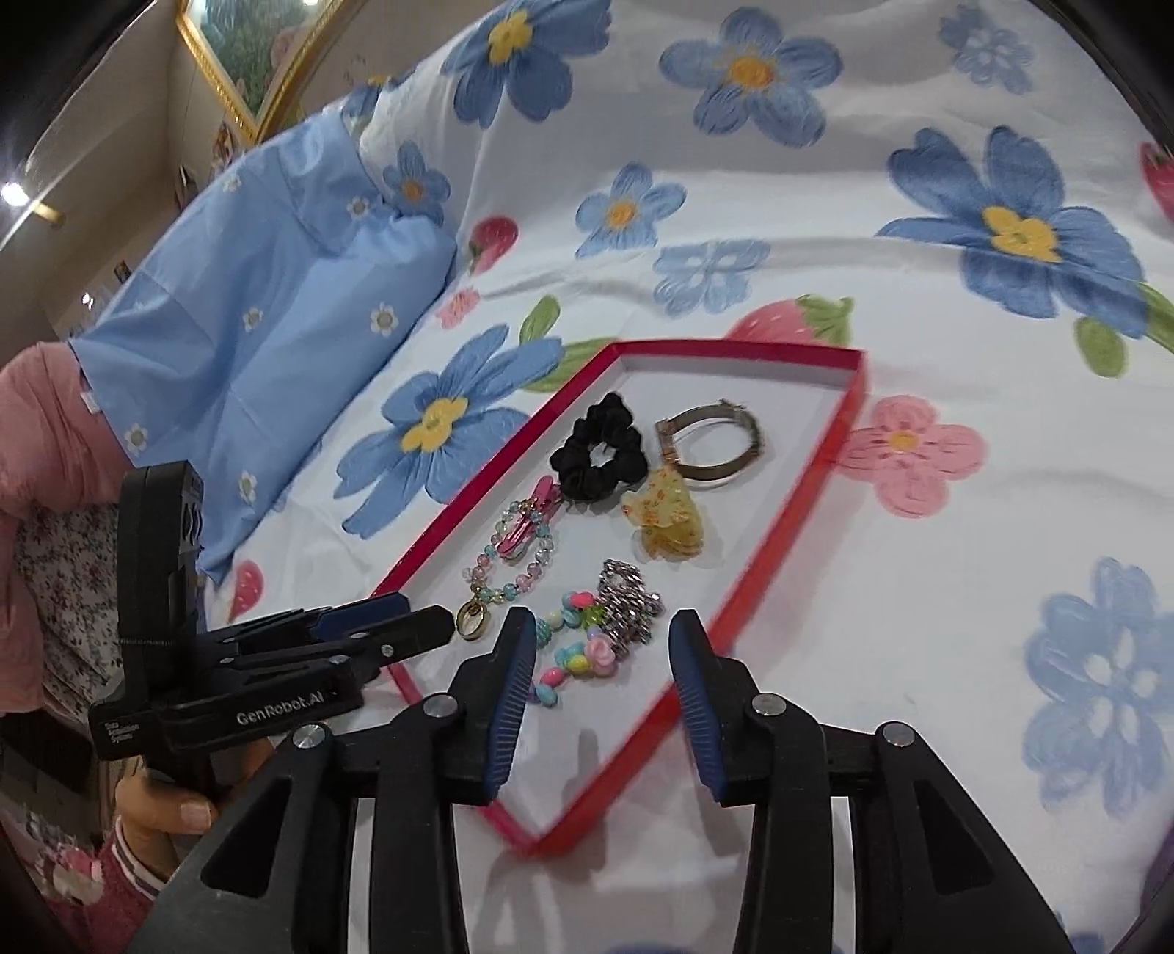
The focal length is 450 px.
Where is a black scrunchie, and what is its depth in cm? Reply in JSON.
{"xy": [609, 422], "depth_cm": 28.4}
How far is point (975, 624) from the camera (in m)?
0.125
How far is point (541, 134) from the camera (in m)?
0.418
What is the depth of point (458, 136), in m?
0.463
